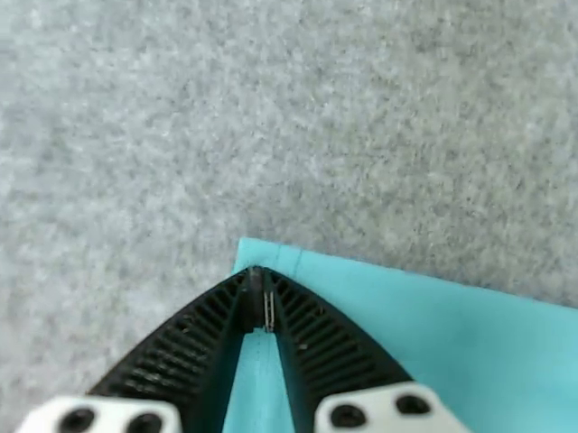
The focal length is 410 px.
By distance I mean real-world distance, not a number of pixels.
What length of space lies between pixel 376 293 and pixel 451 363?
32mm

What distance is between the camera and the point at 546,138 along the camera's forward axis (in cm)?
12.3

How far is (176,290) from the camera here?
125mm

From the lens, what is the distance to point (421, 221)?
12.5 centimetres

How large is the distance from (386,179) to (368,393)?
66mm

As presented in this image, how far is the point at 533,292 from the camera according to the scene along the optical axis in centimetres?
13.0

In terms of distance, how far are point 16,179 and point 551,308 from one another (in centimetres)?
16.2

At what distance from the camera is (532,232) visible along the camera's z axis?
127 millimetres

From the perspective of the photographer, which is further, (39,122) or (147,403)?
(39,122)

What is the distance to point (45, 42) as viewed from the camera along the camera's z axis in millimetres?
114

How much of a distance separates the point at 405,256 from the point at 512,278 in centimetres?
3.5

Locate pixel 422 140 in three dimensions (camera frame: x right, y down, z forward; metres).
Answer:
(0.043, -0.021, 0.122)

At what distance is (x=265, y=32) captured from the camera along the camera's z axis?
116 mm

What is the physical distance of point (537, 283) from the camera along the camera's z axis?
130 mm

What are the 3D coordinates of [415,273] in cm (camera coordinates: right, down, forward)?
(4.2, 1.9, 12.6)

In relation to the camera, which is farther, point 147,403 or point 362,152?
point 362,152

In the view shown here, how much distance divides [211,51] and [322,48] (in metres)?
0.031

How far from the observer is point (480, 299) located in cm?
12.3

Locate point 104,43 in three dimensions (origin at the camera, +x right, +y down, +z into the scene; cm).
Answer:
(-4.8, -4.7, 11.5)

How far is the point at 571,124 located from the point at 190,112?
0.113 m

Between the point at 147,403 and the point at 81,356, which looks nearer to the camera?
the point at 147,403
